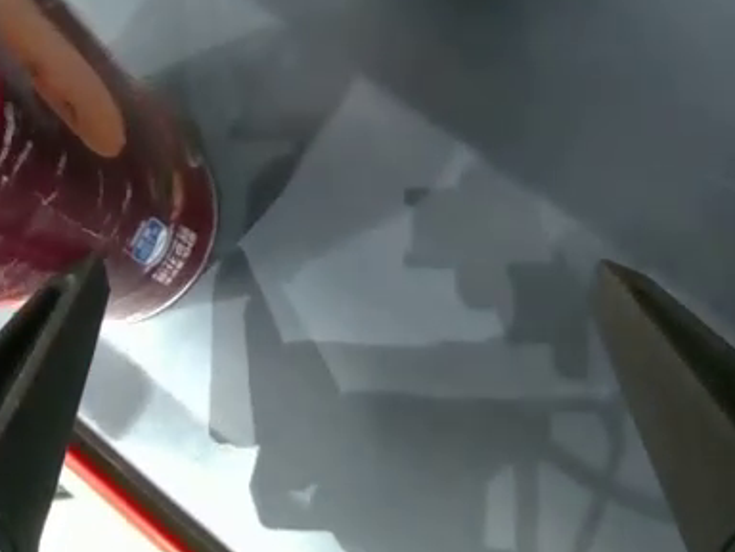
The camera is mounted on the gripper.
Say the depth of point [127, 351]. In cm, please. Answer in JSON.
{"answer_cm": 20}
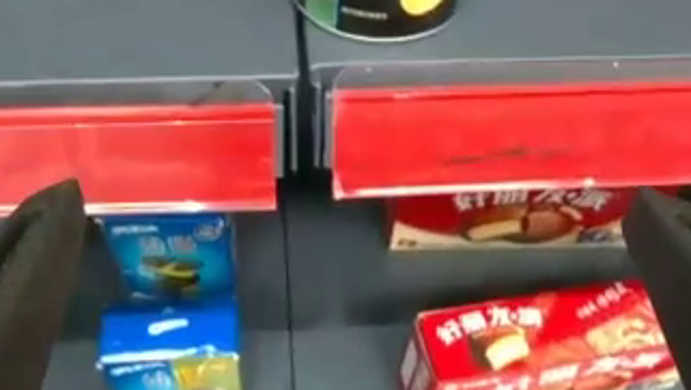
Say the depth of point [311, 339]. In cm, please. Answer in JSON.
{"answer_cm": 56}
